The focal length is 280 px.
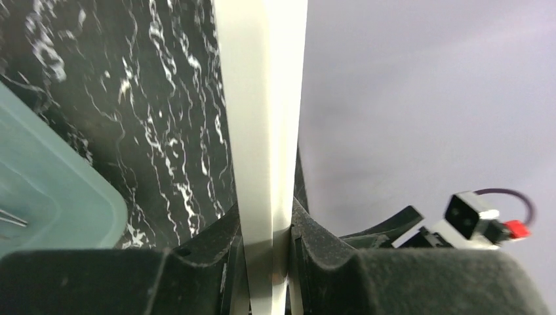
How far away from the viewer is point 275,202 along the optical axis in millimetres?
80

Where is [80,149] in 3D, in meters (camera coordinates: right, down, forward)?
(-0.240, -0.014, 0.350)

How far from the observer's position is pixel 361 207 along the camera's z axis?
0.774 m

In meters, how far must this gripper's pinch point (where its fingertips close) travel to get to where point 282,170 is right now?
0.076

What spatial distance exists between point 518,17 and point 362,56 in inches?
11.40

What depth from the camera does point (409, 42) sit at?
2.043 feet

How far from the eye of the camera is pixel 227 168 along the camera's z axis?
561 mm

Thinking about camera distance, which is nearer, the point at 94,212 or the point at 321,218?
the point at 94,212

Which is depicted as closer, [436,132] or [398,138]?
[436,132]

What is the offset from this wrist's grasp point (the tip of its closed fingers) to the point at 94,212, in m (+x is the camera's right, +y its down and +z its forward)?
(-0.157, 0.029, 0.101)

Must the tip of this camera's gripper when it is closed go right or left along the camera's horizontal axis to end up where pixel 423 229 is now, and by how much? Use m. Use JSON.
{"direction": "right", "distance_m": 0.187}

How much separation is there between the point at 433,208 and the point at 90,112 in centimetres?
71.8

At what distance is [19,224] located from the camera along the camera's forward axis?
0.292 meters

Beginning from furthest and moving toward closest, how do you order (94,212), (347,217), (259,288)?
(347,217) → (94,212) → (259,288)

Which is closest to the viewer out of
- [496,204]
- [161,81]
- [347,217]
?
[161,81]

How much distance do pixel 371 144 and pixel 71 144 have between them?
2.045 ft

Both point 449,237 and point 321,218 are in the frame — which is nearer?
point 449,237

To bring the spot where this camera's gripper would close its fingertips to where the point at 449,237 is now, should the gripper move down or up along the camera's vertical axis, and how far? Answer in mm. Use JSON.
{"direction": "down", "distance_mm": 72}

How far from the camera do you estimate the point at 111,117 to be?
38.3 centimetres

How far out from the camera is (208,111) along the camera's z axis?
52.7 cm

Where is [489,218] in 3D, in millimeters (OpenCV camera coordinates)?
(232, 62, 300)

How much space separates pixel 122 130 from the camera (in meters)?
0.394

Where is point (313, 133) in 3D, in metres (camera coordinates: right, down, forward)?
(0.112, -0.075, 0.797)

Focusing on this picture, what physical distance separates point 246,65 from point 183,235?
1.515 feet

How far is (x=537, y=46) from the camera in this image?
1.692 feet

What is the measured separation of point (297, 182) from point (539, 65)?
56.4cm

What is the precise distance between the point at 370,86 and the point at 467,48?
20.3 centimetres
